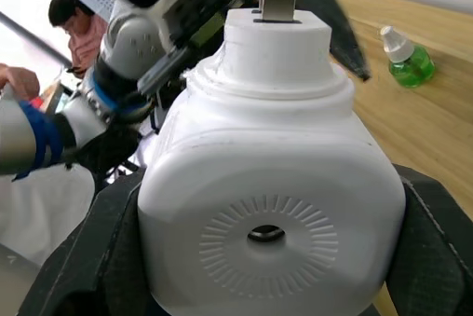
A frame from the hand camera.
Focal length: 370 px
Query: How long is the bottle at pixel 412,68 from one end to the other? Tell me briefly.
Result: Roughly 82 mm.
